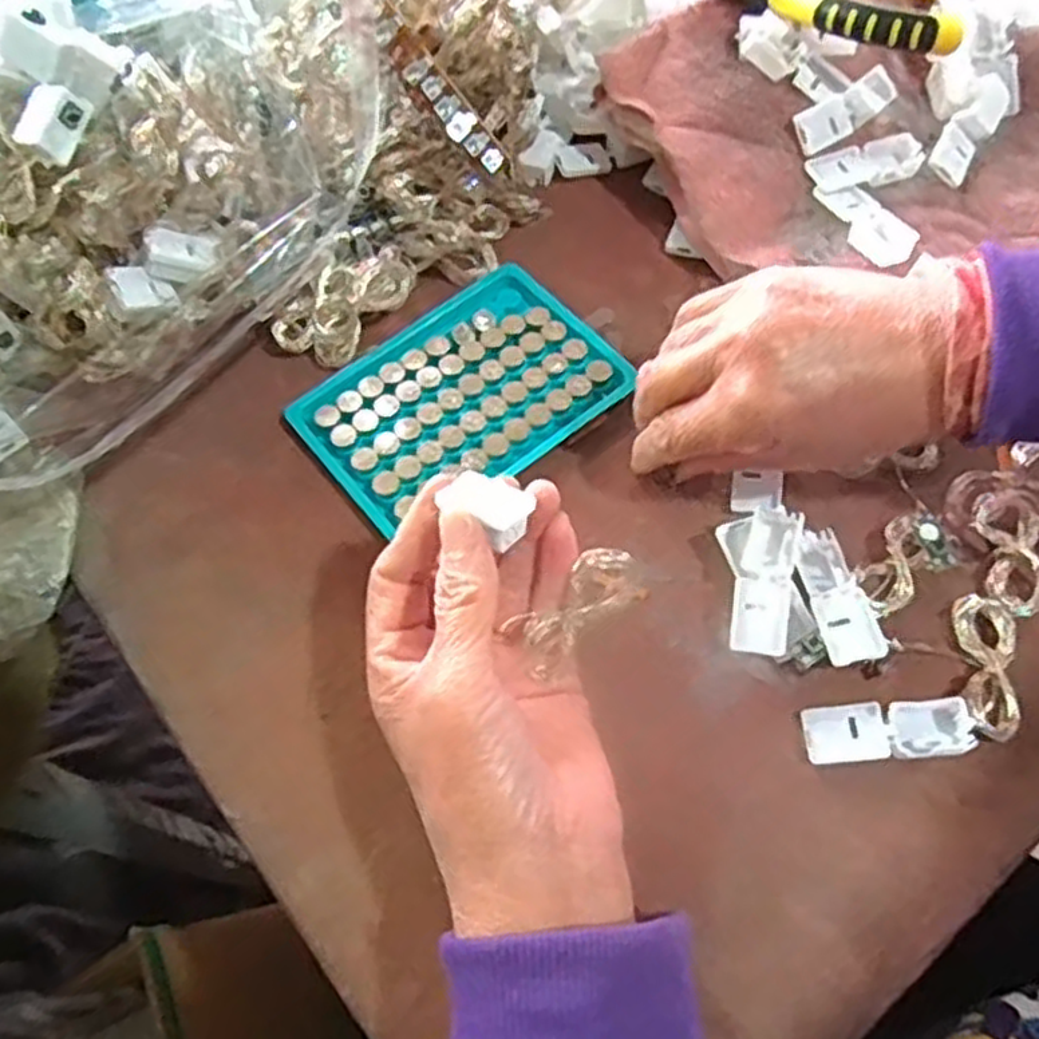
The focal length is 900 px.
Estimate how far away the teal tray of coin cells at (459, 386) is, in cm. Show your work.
Edges: (337, 485), (585, 322)
Actual size ≈ 13.2 cm
Apparent size = √((585 − 337)² + (485 − 322)²) = 297 px
Depth = focal length × actual size ÷ apparent size = 900 × 13.2 ÷ 297 = 40.0 cm
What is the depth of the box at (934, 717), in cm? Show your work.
Edges: (810, 763), (1014, 618)
Actual size ≈ 8.9 cm
Apparent size = √((1014 − 810)² + (763 − 618)²) = 250 px
Depth = focal length × actual size ÷ apparent size = 900 × 8.9 ÷ 250 = 32.0 cm
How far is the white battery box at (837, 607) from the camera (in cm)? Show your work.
Edges: (812, 530), (862, 662)
Actual size ≈ 5.2 cm
Apparent size = √((862 − 812)² + (662 − 530)²) = 141 px
Depth = focal length × actual size ÷ apparent size = 900 × 5.2 ÷ 141 = 33.2 cm
